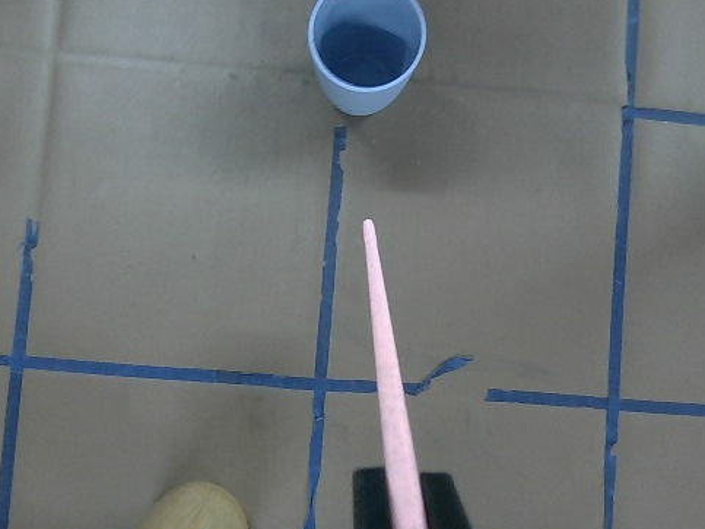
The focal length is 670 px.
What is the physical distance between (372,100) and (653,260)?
272 millimetres

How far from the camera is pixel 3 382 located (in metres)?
0.53

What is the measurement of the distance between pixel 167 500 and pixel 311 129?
30.9cm

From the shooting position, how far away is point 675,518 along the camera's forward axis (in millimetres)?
543

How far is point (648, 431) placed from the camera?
1.795 feet

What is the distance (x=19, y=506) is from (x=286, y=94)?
1.278 feet

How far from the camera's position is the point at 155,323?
1.775ft

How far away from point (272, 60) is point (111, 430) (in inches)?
12.78

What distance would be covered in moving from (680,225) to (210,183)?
0.39m

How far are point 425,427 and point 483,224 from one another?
172 mm

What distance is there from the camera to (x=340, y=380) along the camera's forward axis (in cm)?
54.2

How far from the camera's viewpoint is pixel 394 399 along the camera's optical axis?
18.7 cm

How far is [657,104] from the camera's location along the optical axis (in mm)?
565

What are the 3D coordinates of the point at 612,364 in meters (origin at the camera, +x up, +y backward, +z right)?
(-0.082, -0.550, 0.213)

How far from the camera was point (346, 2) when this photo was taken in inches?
18.84

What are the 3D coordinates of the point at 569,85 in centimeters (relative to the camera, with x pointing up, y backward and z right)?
(15.0, -56.4, 18.2)

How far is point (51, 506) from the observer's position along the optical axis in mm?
529

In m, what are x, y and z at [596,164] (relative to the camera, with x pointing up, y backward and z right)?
(0.083, -0.560, 0.203)
